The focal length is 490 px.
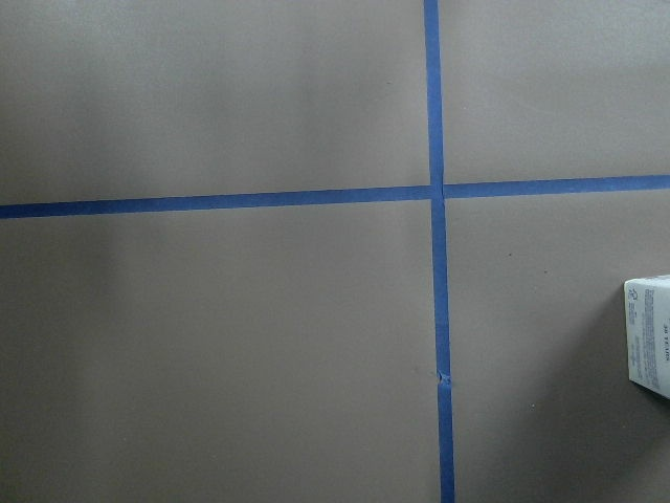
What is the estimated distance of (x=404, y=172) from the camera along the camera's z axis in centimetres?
34.5

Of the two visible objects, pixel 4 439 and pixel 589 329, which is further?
pixel 4 439

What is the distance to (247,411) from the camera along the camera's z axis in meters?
0.355

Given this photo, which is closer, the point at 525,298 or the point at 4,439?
the point at 525,298

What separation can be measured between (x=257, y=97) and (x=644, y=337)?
1.017ft

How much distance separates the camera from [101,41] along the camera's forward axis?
354mm

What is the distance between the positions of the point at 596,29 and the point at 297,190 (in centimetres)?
23.5

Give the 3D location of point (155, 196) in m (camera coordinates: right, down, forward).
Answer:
(-0.131, -0.042, 0.355)

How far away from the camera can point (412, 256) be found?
346mm

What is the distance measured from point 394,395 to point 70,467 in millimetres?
247

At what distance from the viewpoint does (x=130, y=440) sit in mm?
359

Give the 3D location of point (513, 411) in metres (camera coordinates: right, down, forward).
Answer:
(0.126, 0.111, 0.345)

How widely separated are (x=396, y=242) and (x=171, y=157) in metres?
0.174

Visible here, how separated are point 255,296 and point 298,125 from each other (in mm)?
126

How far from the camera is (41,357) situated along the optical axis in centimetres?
36.2

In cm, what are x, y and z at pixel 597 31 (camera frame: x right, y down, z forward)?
(18.1, -15.4, 33.5)

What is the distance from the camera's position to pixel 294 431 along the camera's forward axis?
0.353m

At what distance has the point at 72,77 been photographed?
1.167ft

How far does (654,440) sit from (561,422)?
66 mm

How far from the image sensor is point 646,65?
1.096 ft
